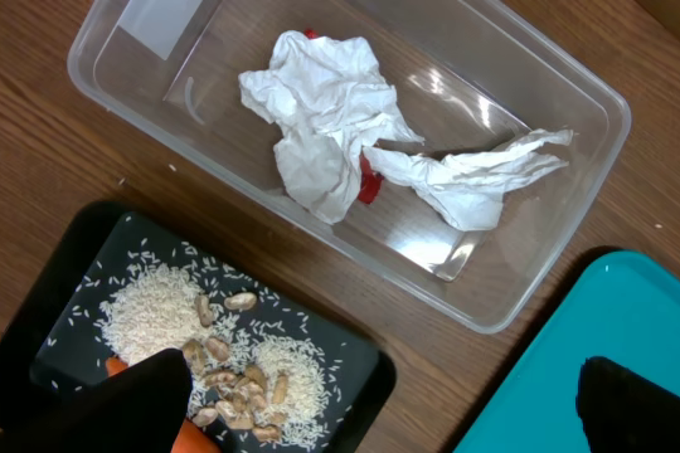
From this vantage point, how far off is the black tray near (49, 354)? Measure in cm. No need to be exact. Answer in a sentence.
The black tray near (49, 354) is at a depth of 33cm.
For alignment with the black tray near (49, 354), is a left correction of the hand required?
Yes
